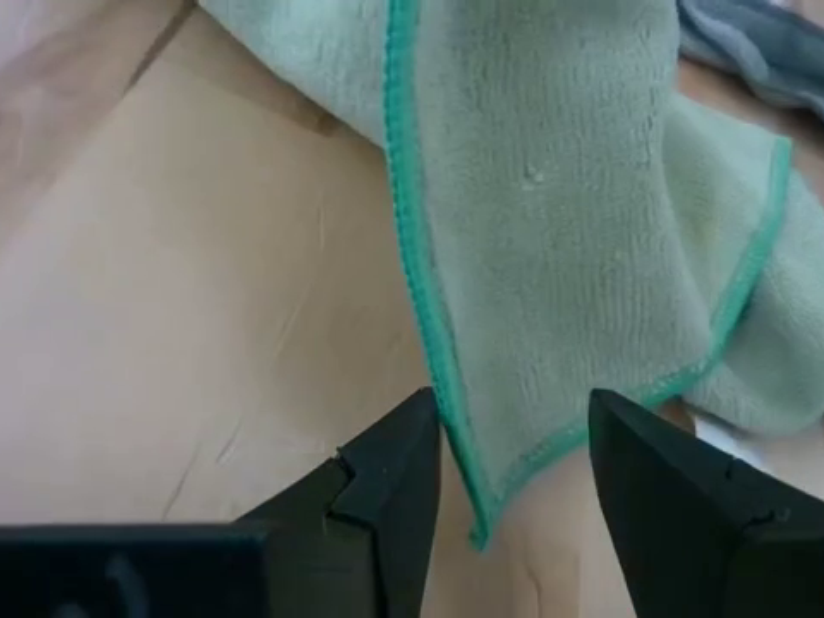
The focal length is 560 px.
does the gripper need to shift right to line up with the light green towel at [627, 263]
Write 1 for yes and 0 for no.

1

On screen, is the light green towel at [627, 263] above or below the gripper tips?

Above.

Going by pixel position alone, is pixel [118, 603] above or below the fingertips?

Below.

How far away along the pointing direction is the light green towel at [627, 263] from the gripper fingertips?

Approx. 0.031 meters.

